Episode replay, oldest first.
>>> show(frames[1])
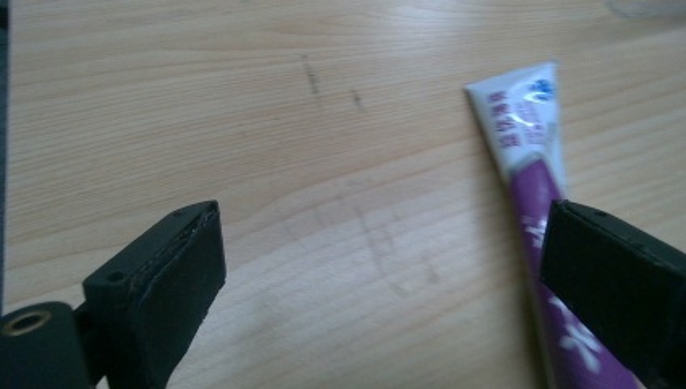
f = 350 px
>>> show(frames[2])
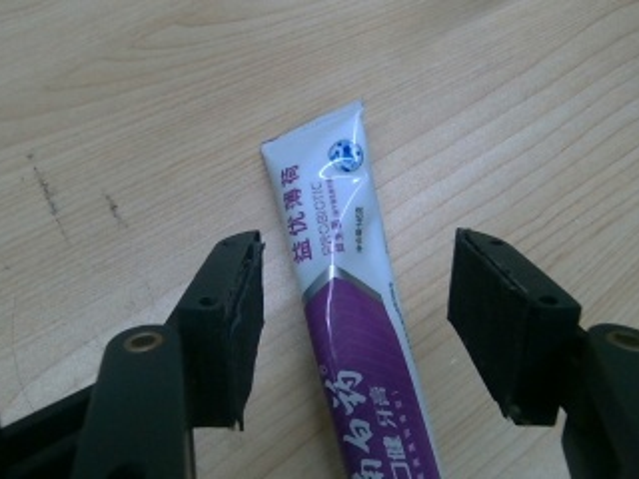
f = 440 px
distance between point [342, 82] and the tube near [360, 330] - 11.1 cm
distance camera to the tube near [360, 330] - 14.3 cm
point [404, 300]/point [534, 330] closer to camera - Point [534, 330]
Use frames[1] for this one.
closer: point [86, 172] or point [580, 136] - Point [86, 172]
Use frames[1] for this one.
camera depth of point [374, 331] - 14.3 cm
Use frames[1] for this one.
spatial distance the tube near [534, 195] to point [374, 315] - 8.4 cm
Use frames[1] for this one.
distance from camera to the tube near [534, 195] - 14.8 cm
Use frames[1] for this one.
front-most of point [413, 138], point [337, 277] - Point [337, 277]
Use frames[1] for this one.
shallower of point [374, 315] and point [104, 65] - Point [374, 315]
